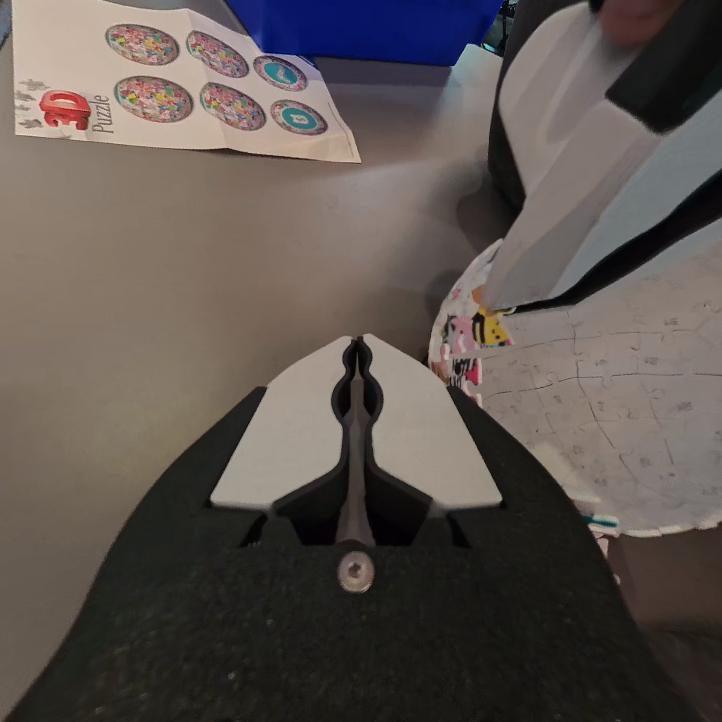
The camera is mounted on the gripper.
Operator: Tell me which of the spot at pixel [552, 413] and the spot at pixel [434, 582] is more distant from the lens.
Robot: the spot at pixel [552, 413]
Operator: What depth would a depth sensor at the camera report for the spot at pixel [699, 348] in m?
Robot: roughly 0.127 meters
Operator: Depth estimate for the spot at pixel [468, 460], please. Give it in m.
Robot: roughly 0.072 meters
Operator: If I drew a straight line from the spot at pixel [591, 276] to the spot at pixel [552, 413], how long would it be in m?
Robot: roughly 0.101 meters
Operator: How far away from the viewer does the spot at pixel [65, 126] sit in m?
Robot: roughly 0.175 meters
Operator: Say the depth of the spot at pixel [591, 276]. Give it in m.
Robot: roughly 0.085 meters
